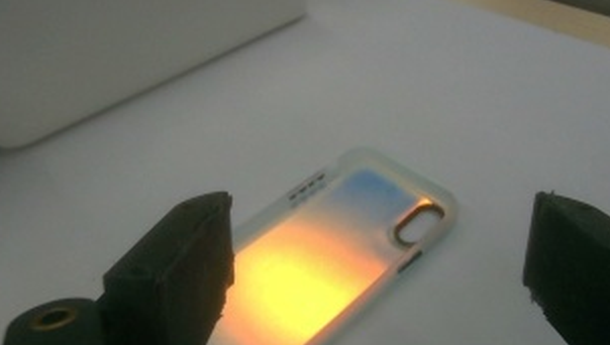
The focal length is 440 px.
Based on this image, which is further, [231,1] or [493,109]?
[231,1]

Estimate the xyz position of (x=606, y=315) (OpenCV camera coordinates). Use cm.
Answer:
(5.2, 2.5, 7.0)

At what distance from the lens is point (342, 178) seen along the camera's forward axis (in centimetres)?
24.5

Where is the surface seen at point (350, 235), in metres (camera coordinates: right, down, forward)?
(0.023, 0.031, 0.217)

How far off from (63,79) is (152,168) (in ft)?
0.275

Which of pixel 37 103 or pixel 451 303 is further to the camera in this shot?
pixel 37 103

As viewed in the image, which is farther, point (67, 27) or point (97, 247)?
point (67, 27)

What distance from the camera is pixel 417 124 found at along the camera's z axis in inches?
10.71

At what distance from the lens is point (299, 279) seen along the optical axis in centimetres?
20.2

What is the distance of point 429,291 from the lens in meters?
0.189

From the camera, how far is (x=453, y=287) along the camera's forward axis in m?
0.188

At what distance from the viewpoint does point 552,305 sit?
85 mm

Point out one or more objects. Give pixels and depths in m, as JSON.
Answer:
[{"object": "case", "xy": [318, 281], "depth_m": 0.200}]

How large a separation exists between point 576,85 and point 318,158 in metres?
0.182

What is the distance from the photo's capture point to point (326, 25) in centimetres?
37.7

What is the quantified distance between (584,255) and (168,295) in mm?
72

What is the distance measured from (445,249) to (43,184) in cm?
23.2

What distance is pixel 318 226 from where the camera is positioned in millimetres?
223
